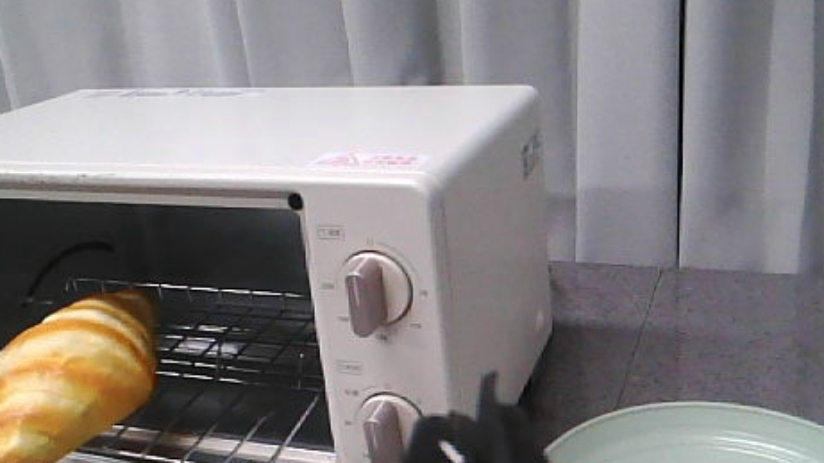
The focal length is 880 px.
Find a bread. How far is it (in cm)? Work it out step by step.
Position in the image: (70, 376)
Edges: (29, 329), (95, 436)
Span in pixels = sqrt((95 - 29)**2 + (436 - 329)**2) = 126 px
Physical span ~ 6.5 cm
Depth = focal length * physical span / span in pixels = 880 * 6.5 / 126 = 45.4 cm
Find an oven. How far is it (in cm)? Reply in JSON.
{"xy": [336, 251], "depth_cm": 40.0}
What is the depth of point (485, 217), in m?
0.45
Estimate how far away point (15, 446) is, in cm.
40.7
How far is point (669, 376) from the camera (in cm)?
60.3
